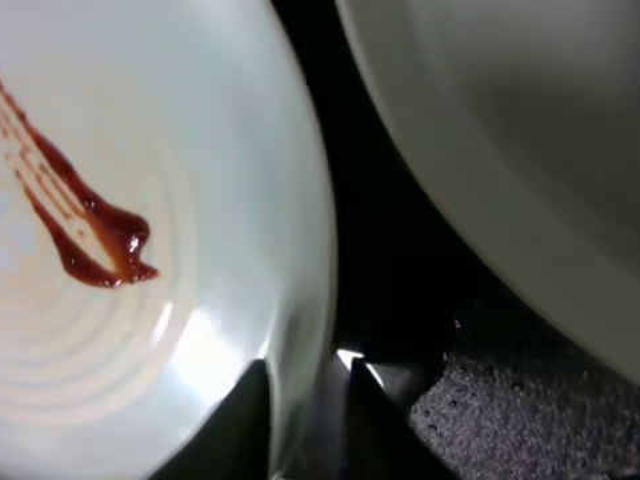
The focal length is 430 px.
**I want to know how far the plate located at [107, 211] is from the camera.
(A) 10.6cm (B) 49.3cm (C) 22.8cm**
(A)

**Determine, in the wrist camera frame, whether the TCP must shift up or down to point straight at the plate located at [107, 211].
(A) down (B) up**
(B)

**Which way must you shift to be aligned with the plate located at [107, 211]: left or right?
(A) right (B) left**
(B)

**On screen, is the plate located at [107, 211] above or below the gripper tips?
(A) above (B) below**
(A)

